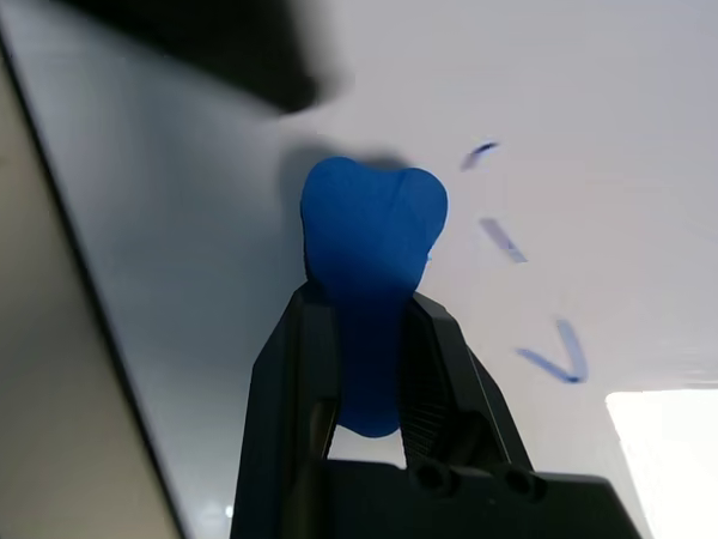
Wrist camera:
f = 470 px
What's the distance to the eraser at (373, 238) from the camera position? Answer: 12.5 cm
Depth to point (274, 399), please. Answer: 8.4 cm
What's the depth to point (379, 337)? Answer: 12.8 cm
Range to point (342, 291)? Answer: 12.5 cm
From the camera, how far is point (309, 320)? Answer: 10.1 cm
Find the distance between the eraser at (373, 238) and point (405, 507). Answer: 7.4 cm
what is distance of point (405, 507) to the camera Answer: 6.1 cm
